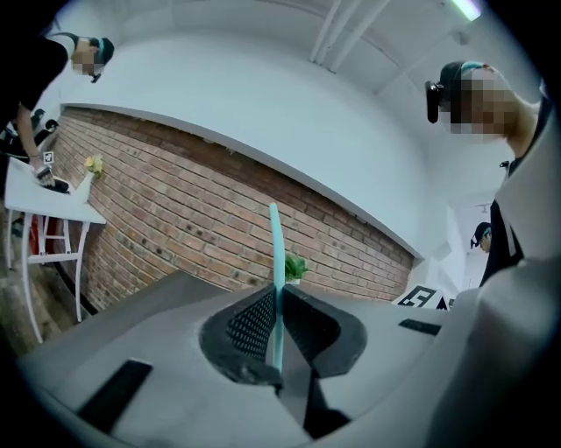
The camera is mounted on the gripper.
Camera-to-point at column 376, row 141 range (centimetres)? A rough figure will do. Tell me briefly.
Around 82cm.
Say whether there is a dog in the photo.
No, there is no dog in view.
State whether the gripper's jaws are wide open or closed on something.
Closed on something
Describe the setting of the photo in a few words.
Indoor room with a brick wall
